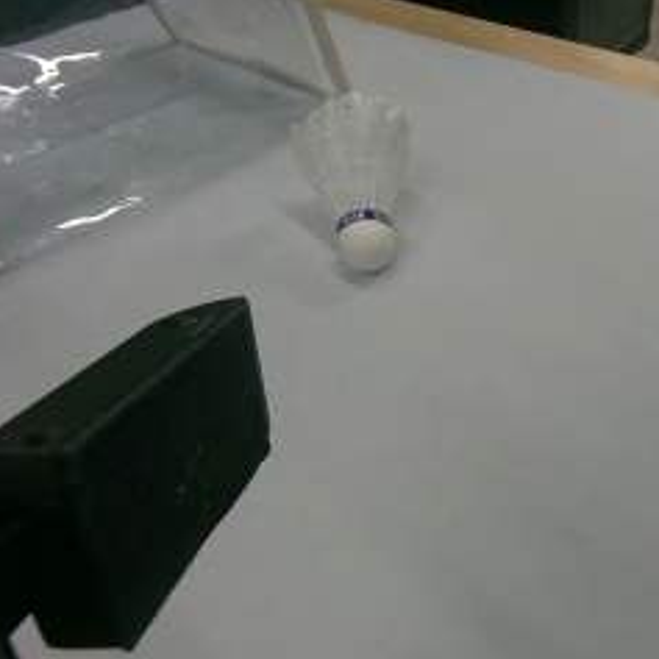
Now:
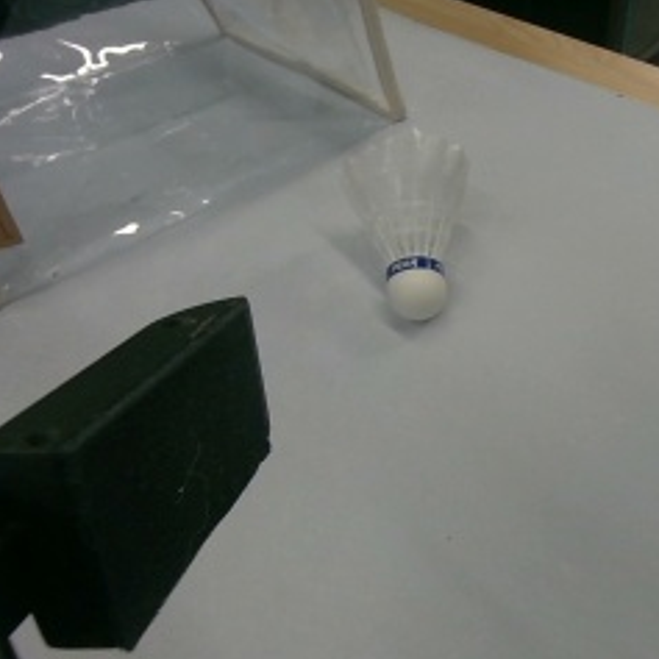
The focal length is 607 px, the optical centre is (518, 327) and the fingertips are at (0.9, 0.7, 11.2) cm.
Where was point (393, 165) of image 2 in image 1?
[336, 128]
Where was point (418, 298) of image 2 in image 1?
[367, 249]
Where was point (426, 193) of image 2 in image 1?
[370, 152]
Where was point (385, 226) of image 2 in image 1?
[332, 185]
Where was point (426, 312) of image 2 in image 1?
[377, 263]
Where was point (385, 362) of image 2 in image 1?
[339, 312]
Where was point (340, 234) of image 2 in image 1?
[294, 206]
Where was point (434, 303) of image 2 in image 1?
[383, 254]
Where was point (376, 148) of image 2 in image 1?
[318, 113]
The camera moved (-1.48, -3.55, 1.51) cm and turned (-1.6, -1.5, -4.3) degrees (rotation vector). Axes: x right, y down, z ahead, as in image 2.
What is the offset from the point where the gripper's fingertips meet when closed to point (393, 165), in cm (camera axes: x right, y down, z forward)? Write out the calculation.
Same point in image 1: (336, 128)
Lens distortion: small
Without the rotation = (336, 128) rotated by (1.6, 1.5, 4.3) degrees = (368, 98)
Shift in y = 98 − 165 = -67 px
Pixels from centre = 98 − 327 = -229 px
Depth = (focal length × move down − pixels from centre × move ahead) / shift = (607 × (-3.55) − (-229) × 1.51) / (-67) = (-2154.85 − (-345.79)) / (-67) = -1809.06 / (-67) = 27.0 cm
Right of the camera = (x − centre x) × depth / focal length = (393 − 518) × 27.0 / 607 = -5.6 cm
Down from the camera = (y − centre y) × depth / focal length = (165 − 327) × 27.0 / 607 = -7.2 cm
Offset = (right, down, depth) − fingertips = (-5.6, -7.2, 27.0) − (0.9, 0.7, 11.2) = (-6.5, -7.9, 15.8) cm
If I closed now, would that point be between the fingertips? no
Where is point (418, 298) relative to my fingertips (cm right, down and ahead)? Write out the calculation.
Same point in image 1: (367, 249)
Lens distortion: small
Without the rotation = (367, 249) rotated by (1.6, 1.5, 4.3) degrees = (390, 222)
Shift in y = 222 − 298 = -76 px
Pixels from centre = 222 − 327 = -105 px
Depth = (focal length × move down − pixels from centre × move ahead) / shift = (607 × (-3.55) − (-105) × 1.51) / (-76) = (-2154.85 − (-158.55)) / (-76) = -1996.3 / (-76) = 26.3 cm
Right of the camera = (x − centre x) × depth / focal length = (418 − 518) × 26.3 / 607 = -4.3 cm
Down from the camera = (y − centre y) × depth / focal length = (298 − 327) × 26.3 / 607 = -1.3 cm
Offset = (right, down, depth) − fingertips = (-4.3, -1.3, 26.3) − (0.9, 0.7, 11.2) = (-5.2, -2.0, 15.1) cm
If I closed now, would that point be between the fingertips? no
